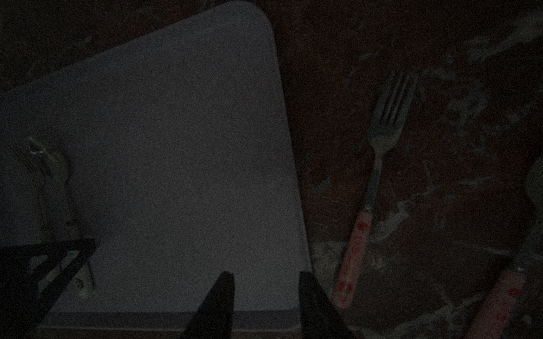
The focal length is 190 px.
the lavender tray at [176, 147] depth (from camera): 192 millimeters
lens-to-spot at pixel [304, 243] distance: 167 millimeters
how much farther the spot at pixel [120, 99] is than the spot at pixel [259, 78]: 33 millimeters
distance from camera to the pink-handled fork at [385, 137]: 151 millimeters
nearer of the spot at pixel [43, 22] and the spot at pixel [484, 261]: the spot at pixel [484, 261]
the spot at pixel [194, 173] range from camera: 190 millimeters
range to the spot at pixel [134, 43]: 187 millimeters
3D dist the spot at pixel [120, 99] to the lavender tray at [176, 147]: 81 millimeters
